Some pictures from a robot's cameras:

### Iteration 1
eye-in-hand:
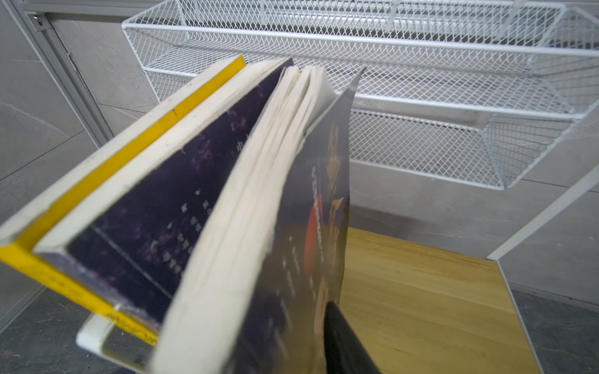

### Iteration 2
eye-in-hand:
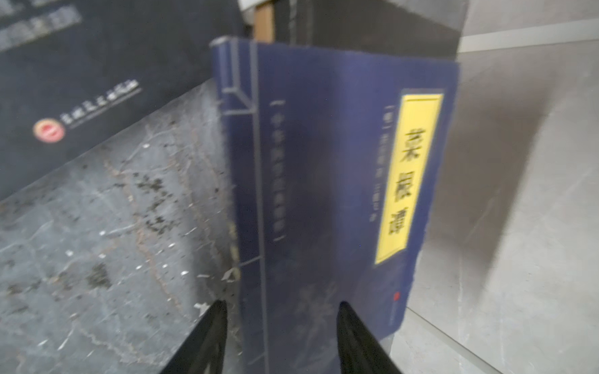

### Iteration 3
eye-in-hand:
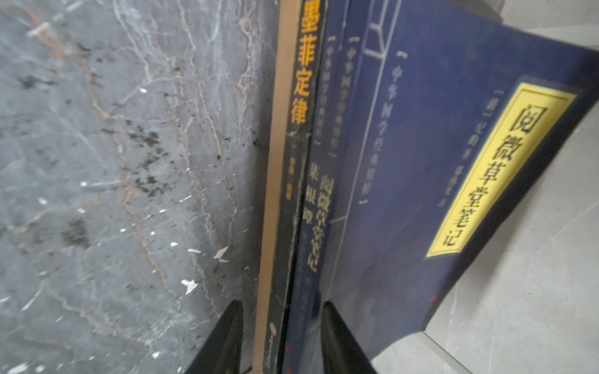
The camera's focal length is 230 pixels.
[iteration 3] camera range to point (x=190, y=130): 10.3cm
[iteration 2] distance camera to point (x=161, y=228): 11.3cm

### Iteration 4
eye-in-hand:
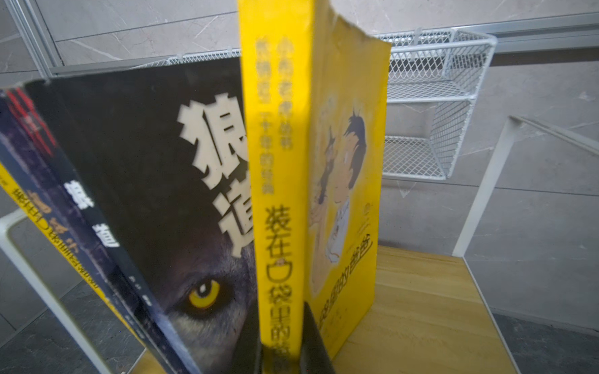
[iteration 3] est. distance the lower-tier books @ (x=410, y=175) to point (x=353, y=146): 4.1cm

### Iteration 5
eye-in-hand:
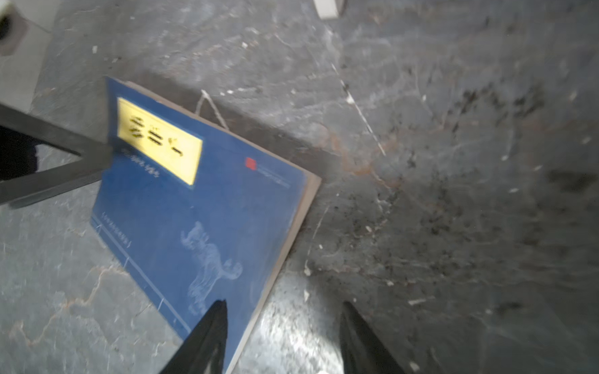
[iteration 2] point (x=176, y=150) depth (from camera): 10.6cm
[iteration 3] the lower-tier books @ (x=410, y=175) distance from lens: 10.1cm
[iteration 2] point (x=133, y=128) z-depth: 9.2cm
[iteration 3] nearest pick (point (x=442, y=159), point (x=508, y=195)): Point (x=442, y=159)
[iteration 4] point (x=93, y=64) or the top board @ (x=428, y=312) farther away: Point (x=93, y=64)
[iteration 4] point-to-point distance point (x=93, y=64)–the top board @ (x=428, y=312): 68.5cm
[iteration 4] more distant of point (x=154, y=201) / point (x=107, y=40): Point (x=107, y=40)
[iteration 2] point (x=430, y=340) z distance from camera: 44.3cm
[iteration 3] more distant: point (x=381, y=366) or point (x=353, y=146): Point (x=381, y=366)
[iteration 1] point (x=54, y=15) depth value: 37.9cm
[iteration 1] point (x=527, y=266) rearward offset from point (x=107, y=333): 39.6cm
